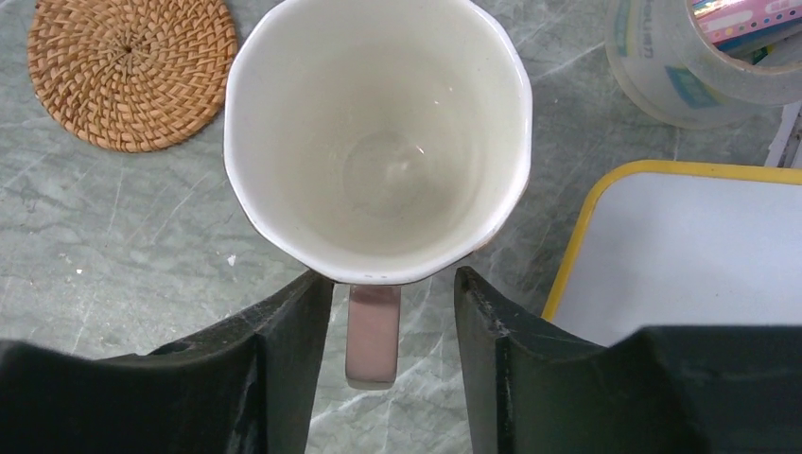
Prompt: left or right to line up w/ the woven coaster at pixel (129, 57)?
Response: left

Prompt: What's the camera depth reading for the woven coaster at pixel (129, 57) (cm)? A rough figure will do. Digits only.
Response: 21

